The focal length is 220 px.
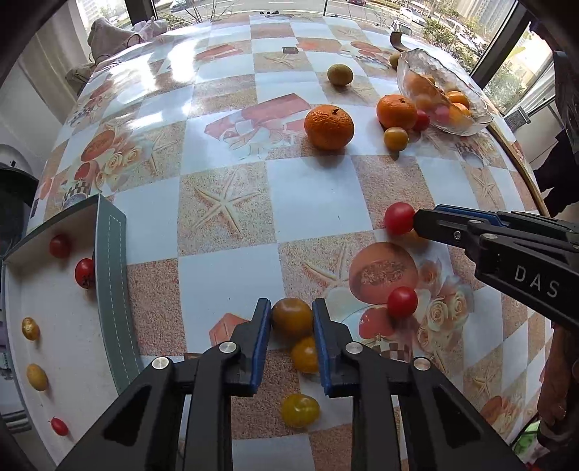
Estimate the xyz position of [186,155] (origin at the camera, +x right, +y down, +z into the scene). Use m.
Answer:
(-0.084, -0.073, 0.153)

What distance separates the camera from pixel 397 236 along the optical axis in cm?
14.6

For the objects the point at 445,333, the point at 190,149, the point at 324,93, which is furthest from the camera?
the point at 324,93

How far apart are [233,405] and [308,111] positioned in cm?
23.3

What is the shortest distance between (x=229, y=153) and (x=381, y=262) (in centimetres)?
13.6

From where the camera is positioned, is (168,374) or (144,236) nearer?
(168,374)

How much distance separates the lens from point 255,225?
0.141 metres

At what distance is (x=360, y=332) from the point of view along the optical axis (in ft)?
0.419

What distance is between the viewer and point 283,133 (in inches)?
6.41

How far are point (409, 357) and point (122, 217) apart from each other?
0.229 m

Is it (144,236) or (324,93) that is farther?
(324,93)

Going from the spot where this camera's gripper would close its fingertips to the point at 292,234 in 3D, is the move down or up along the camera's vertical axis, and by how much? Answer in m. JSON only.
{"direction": "up", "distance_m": 0.043}

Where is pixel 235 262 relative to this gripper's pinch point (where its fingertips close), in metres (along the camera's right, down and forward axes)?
(-0.034, -0.026, 0.004)

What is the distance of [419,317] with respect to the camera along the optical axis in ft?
0.432

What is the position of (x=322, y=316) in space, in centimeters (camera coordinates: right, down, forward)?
(1.4, 3.2, 10.2)

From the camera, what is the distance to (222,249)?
0.446ft

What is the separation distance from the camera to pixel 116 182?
5.67 inches

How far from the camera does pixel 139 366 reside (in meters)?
0.104

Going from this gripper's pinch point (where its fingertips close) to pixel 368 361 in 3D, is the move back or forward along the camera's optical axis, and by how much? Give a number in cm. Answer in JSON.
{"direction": "back", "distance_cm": 6.1}

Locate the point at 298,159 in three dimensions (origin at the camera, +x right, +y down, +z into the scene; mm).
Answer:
(5, -66, 157)

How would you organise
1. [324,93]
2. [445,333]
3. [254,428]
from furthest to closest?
[324,93] → [445,333] → [254,428]

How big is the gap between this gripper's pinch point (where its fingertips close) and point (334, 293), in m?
0.028

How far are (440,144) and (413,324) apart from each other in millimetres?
184

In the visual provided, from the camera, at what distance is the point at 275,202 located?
146 mm

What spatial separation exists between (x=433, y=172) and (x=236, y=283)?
0.620 feet

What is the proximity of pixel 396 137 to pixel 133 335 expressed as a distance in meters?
0.244
